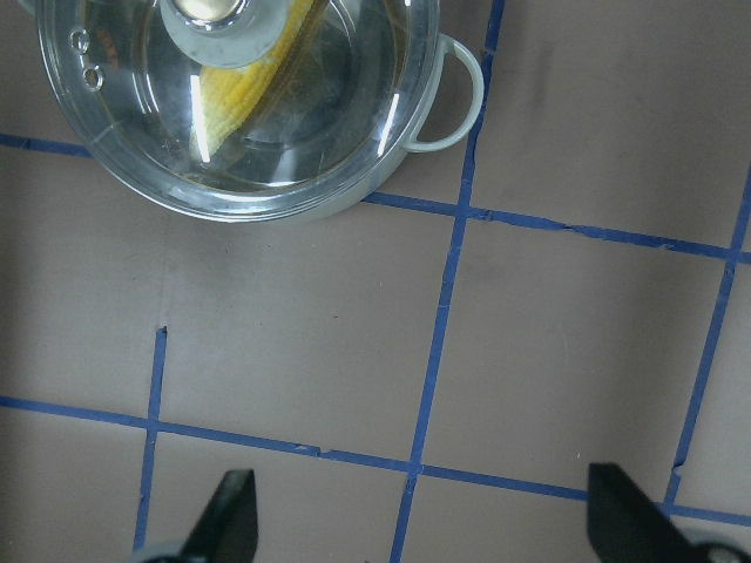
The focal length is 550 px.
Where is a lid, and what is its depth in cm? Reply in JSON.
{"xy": [266, 137], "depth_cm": 41.8}
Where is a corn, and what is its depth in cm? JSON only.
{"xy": [232, 93], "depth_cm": 37.7}
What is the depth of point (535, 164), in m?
0.459
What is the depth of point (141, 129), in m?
0.360
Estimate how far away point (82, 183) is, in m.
0.473
